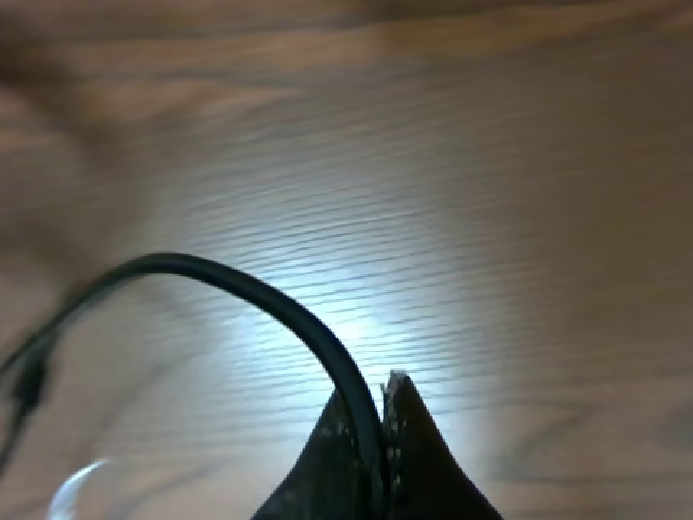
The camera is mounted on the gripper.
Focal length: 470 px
Between the point at (630, 187) and the point at (456, 324), how far is it? In inches, please.

3.8

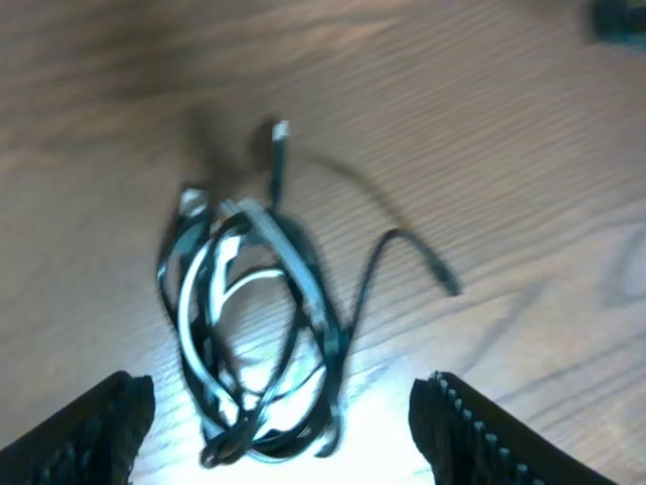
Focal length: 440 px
Between the point at (125, 368) and the point at (209, 248), how far is it? In inches, please.

3.2

